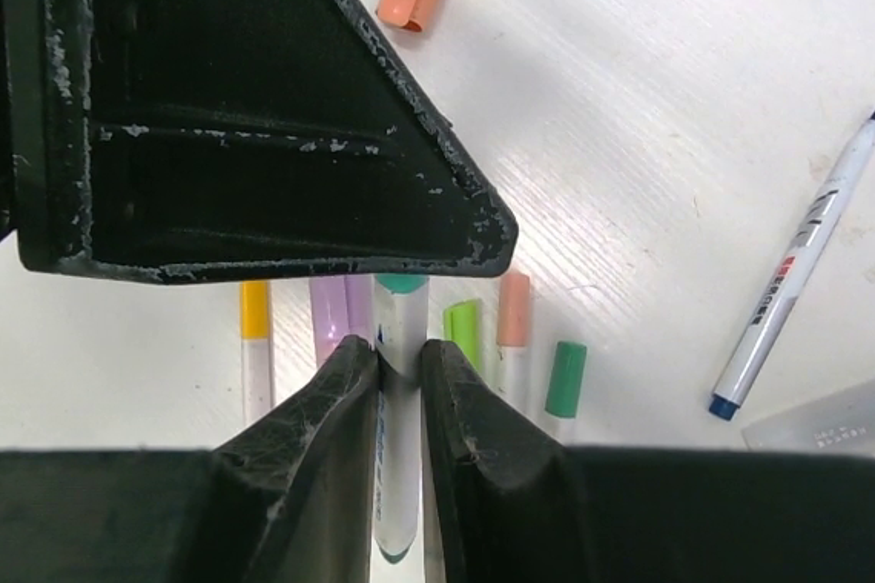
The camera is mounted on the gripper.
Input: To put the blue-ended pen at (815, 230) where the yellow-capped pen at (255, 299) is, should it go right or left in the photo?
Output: Left
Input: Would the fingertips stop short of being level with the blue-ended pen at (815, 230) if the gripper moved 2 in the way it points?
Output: Yes
